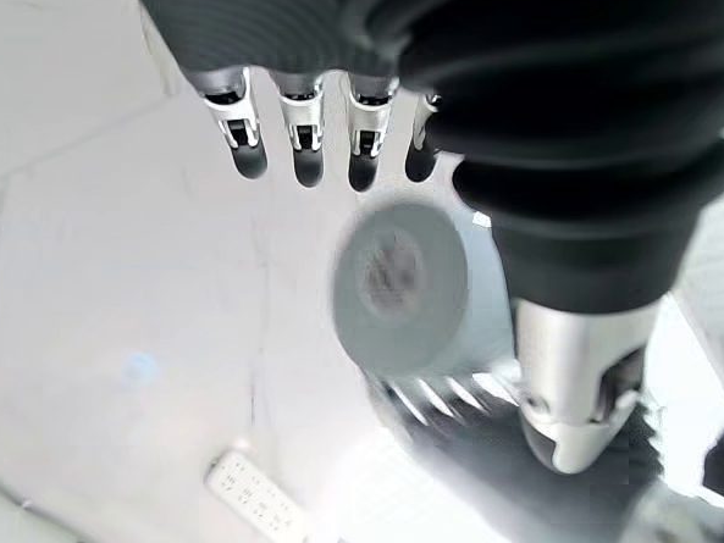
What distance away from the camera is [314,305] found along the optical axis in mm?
773

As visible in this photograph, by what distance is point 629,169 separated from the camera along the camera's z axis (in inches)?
2.51

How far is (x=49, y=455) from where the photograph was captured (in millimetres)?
518

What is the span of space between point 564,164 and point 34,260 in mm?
732

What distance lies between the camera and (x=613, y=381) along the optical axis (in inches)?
5.16

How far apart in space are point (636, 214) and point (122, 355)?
2.324 feet

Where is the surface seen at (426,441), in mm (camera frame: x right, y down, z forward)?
(38, 98, 214)

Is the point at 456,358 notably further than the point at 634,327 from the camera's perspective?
Yes

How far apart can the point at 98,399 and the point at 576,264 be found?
69.2 centimetres

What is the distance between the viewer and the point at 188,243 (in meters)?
0.674

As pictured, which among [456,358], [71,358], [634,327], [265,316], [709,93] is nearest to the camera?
[709,93]

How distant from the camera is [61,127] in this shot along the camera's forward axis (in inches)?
24.06

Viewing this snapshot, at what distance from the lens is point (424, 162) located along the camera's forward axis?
217 mm

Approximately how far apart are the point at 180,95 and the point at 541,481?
2.574 feet

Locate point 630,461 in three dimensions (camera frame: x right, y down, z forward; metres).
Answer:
(0.110, 0.078, 0.151)

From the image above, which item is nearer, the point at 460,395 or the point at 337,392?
the point at 460,395

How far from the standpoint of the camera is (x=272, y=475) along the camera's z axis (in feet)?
2.272

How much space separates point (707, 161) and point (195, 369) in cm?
71.3

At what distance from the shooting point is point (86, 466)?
538 millimetres

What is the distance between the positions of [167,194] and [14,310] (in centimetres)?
27.9

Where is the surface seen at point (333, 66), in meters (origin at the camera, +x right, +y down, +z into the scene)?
(-0.005, -0.040, 0.078)

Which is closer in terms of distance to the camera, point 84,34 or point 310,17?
point 310,17

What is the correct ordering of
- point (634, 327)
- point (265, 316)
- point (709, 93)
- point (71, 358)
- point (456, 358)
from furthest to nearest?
point (265, 316)
point (71, 358)
point (456, 358)
point (634, 327)
point (709, 93)
